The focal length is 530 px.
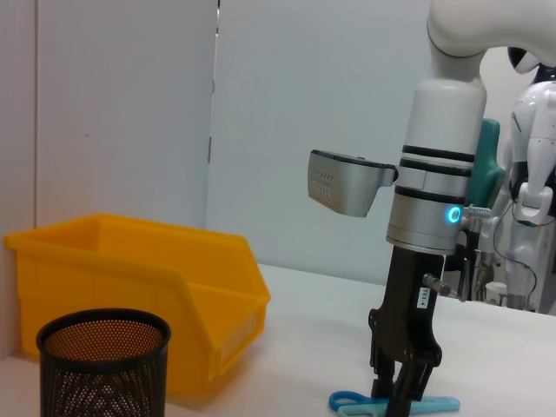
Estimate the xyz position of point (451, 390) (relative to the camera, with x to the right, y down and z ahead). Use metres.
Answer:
(0.175, 0.176, 0.521)

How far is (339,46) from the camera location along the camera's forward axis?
804 millimetres

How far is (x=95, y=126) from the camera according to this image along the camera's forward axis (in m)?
0.59

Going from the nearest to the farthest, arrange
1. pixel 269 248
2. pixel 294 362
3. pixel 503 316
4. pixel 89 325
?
pixel 89 325 < pixel 294 362 < pixel 503 316 < pixel 269 248

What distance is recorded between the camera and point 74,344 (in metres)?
0.37

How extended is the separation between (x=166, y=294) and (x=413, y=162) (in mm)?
226

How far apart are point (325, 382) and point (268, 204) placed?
411mm

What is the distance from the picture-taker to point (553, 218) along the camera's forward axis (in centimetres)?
175.0

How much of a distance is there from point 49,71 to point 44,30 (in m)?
0.04

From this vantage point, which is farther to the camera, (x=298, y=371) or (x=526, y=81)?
(x=526, y=81)

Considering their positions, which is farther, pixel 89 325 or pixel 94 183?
pixel 94 183

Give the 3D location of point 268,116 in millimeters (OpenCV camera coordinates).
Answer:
(-6, -152, 855)

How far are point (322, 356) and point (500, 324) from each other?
0.941 feet

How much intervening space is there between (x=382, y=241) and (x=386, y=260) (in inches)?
1.22

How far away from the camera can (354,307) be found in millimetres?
716

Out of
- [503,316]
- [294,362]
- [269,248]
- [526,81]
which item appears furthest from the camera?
[526,81]

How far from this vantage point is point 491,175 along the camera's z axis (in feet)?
5.22

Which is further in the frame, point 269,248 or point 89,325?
point 269,248

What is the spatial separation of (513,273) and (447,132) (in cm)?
151.4

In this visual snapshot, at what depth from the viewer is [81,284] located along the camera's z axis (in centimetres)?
47.2

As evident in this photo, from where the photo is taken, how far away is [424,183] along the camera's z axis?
0.38m

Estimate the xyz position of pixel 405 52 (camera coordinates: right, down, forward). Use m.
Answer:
(0.195, -0.231, 0.779)

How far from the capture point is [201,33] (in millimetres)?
800
